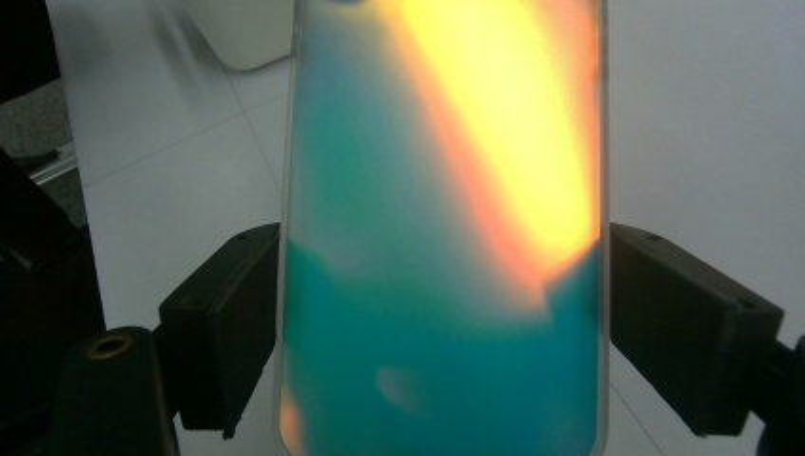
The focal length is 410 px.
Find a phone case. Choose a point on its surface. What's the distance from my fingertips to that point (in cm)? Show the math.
Where the fingertips would meet: pixel (434, 259), depth ~ 11.2 cm
Phone case: pixel (443, 318), depth ~ 7.8 cm
Ahead = object depth - fingertip depth = 7.8 - 11.2 = -3.4 cm
Right of the fingertips ~ -0.1 cm
Down from the fingertips ~ 0.9 cm
Distance = sqrt(ahead**2 + right**2 + down**2) = sqrt((-3.4)**2 + (-0.1)**2 + 0.9**2) = 3.5 cm
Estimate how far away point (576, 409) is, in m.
0.08
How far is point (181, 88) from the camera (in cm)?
27.6
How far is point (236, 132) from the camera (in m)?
0.26
